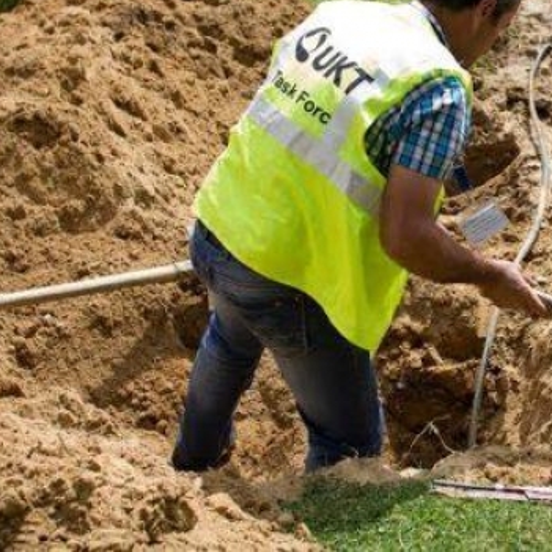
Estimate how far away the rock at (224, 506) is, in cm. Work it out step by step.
Edges: (212, 493), (239, 521)
True size ~ 10.9 cm
Apparent size = sqrt((239 - 212)**2 + (521 - 493)**2) = 39 px
Focal length ~ 1490 px
Distance from the camera = focal length * true size / apparent size = 1490 * 10.9 / 39 = 416.4 cm
